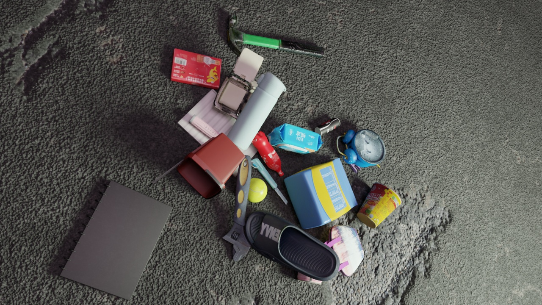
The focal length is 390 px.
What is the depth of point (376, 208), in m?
1.116
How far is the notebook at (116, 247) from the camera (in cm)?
90.2
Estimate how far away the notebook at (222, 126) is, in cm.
106.8
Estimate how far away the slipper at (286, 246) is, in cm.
97.2
